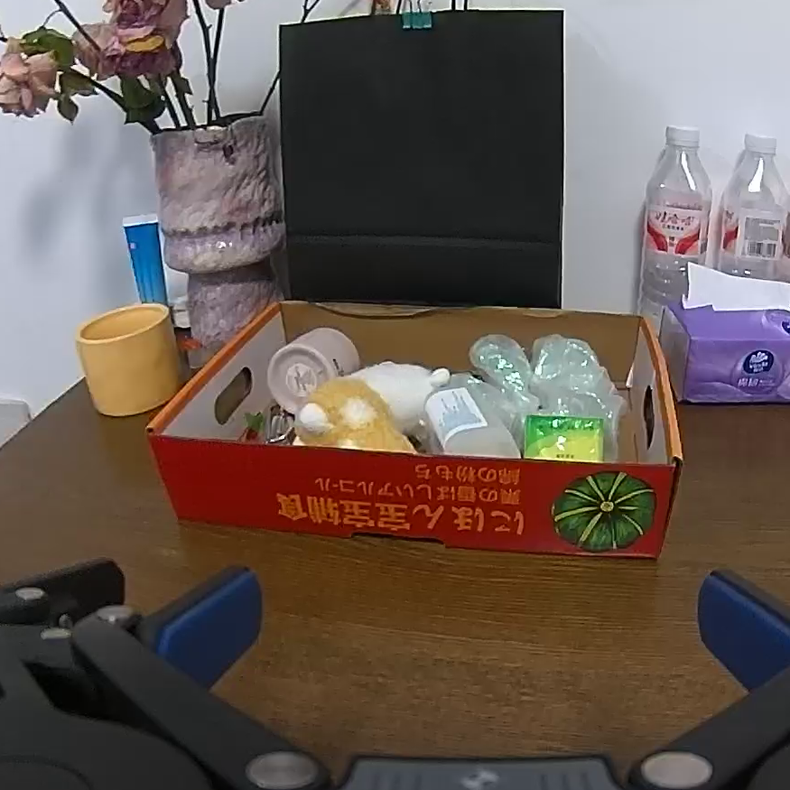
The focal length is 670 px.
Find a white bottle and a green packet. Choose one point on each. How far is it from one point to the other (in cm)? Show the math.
White bottle: at (679, 193), depth ≈ 59.7 cm
Green packet: at (553, 438), depth ≈ 41.7 cm
Gap in the image plane ≈ 26.7 cm
Depth gap = 59.7 - 41.7 = 18.0 cm
Straight-line distance = sqrt(gap in the image plane^2 + depth gap^2) = sqrt(26.7^2 + 18.0^2) = 32.2 cm
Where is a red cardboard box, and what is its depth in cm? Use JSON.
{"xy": [218, 470], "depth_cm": 40.2}
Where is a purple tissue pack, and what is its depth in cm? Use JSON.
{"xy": [724, 356], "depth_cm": 54.5}
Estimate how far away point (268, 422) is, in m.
0.48
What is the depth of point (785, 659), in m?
0.09
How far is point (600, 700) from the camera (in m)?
0.31
